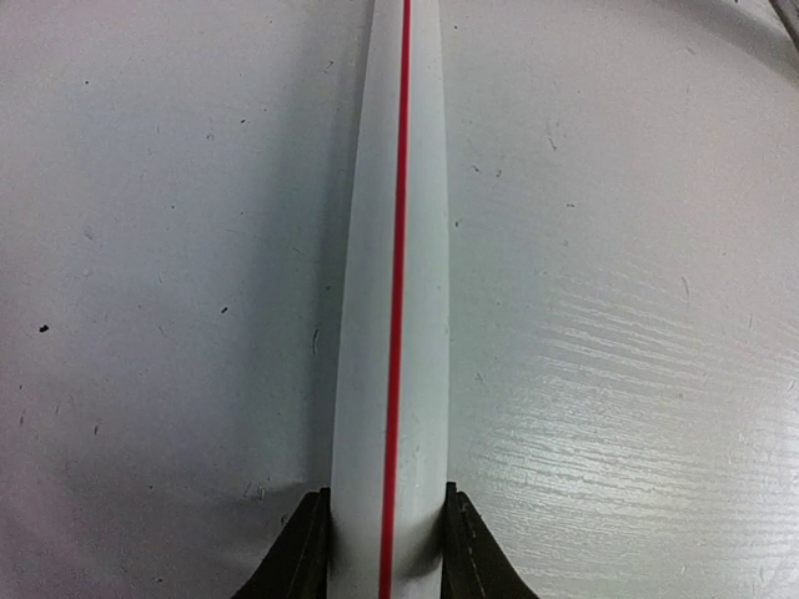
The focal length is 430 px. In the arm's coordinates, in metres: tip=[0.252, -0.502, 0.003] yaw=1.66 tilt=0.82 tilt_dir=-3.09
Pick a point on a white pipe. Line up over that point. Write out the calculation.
White pipe: at (362, 398)
Where the gripper would land: (389, 504)
Gap right in the picture: about -0.008 m
Gap up in the picture: about 0.028 m
Picture right, in the arm's axes = (cos(yaw), sin(yaw)) = (cos(1.66), sin(1.66)) = (-0.089, 0.996)
Picture up, in the arm's axes = (-sin(yaw), cos(yaw)) = (-0.996, -0.089)
Move = gap right * picture right + gap up * picture up = -0.008 * (-0.089, 0.996) + 0.028 * (-0.996, -0.089) = (-0.027, -0.010) m
Goal = tip + move = (0.252, -0.502) + (-0.027, -0.010) = (0.225, -0.512) m
Distance to move = sqrt((-0.027)^2 + (-0.010)^2) = 0.029 m
Already lined up (within 0.02 m)? 0.029 >= 0.02, so no
